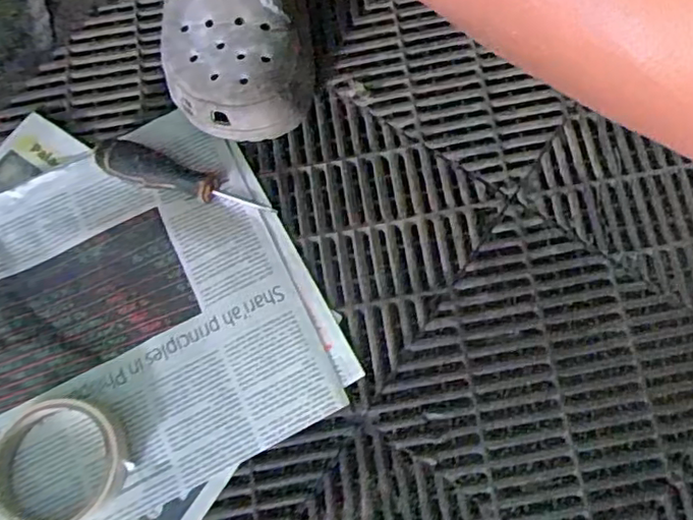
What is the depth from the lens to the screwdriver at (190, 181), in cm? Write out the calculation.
Edges: (94, 149), (274, 210)
Actual size across the line of sight ≈ 14.9 cm
Size in pixels = sqrt((274 - 94)^2 + (210 - 149)^2) = 190 px
Focal length ≈ 640 px
Distance = focal length * actual size / size in pixels = 640 * 14.9 / 190 = 50.2 cm
